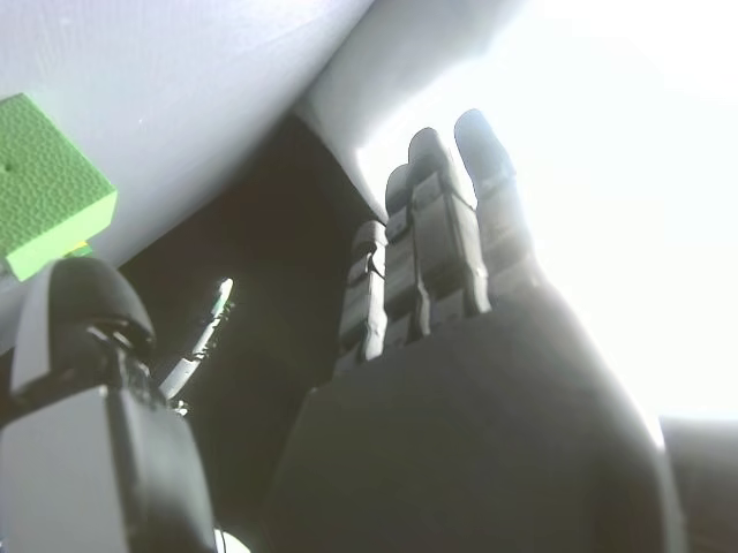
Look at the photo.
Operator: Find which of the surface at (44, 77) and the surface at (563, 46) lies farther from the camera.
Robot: The surface at (563, 46) is further.
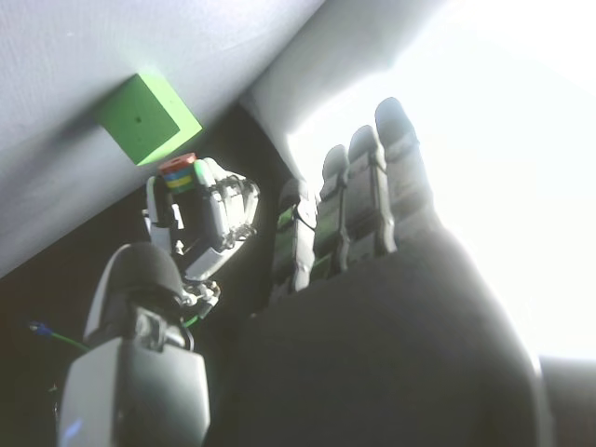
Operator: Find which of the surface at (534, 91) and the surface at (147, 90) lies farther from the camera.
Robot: The surface at (534, 91) is further.
